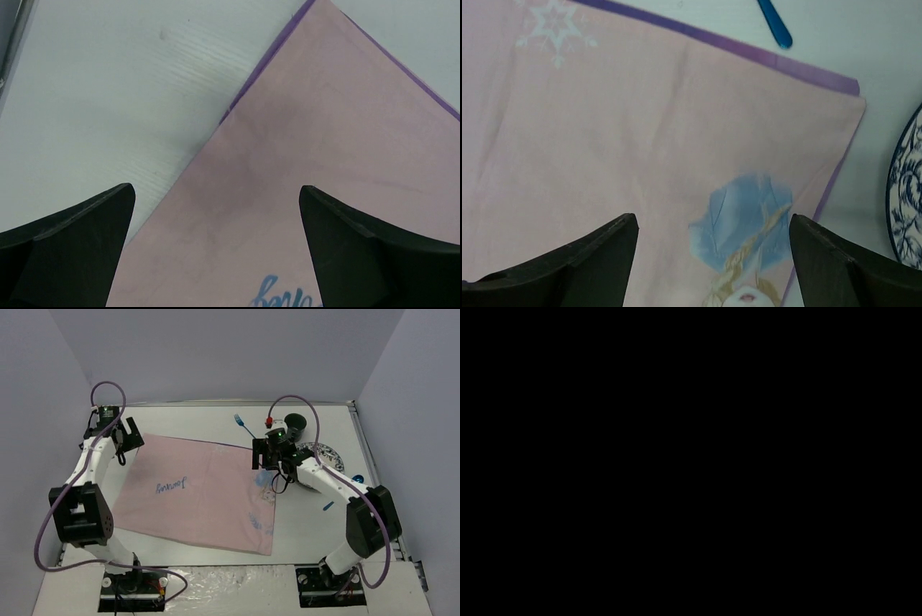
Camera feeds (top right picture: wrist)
Relative to the gripper, the white snowflake at (555, 22) is on the left.
The z-distance from the camera to the white snowflake at (555, 22) is 10 inches.
